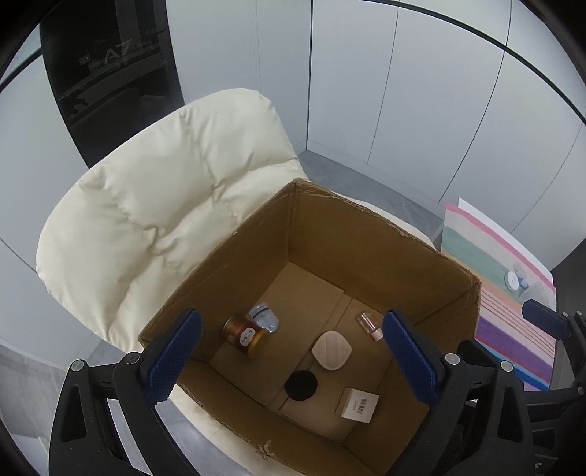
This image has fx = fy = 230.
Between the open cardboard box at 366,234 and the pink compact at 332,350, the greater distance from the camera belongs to the pink compact.
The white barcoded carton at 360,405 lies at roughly 27 cm from the camera.
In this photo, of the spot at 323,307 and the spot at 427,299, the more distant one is the spot at 323,307.
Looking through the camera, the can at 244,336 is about 32 cm away.
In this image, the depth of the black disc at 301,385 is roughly 32 cm.
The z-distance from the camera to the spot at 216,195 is 41 cm.
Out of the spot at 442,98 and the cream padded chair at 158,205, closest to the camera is the cream padded chair at 158,205.
